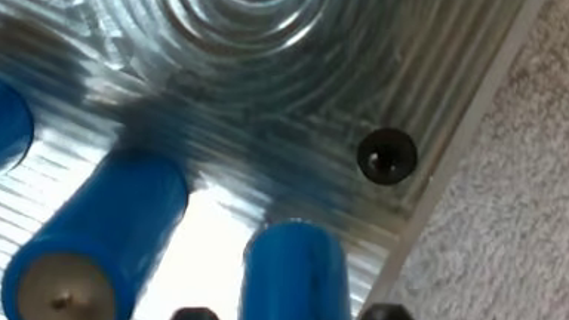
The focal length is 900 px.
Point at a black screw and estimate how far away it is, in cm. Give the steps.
Pixel: (387, 157)
Edges: (357, 157), (417, 157)
Size in pixels = 417 − 357 = 60 px
True size ≈ 1.0 cm
Depth = focal length × true size ÷ size in pixels = 900 × 1.0 ÷ 60 = 15.0 cm
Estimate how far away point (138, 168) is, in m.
0.15
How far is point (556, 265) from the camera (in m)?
0.22
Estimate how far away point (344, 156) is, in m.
0.16
